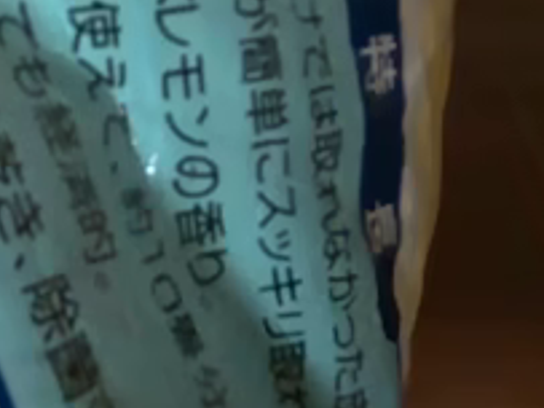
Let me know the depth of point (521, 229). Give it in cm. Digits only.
30.5
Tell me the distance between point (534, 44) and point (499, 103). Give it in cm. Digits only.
2.5
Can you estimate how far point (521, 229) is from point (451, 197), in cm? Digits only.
2.5
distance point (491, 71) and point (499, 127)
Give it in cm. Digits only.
2.1
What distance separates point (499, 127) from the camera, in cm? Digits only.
31.6
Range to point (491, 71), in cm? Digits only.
32.2
